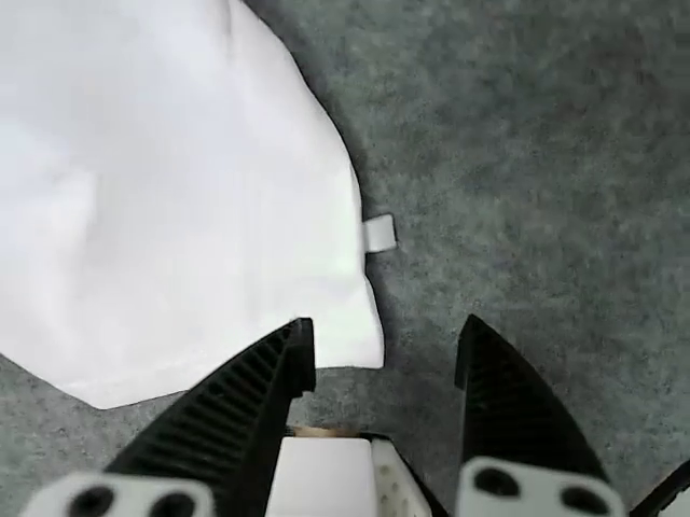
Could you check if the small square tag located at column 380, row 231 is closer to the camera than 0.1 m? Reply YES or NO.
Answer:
NO
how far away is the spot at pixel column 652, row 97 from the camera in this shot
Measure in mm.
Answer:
189 mm
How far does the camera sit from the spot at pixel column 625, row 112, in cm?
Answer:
19.1 cm
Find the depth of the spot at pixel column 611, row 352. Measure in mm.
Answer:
225 mm
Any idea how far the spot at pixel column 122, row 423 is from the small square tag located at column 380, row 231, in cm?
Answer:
16.0 cm
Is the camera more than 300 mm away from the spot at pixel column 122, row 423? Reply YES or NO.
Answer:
NO
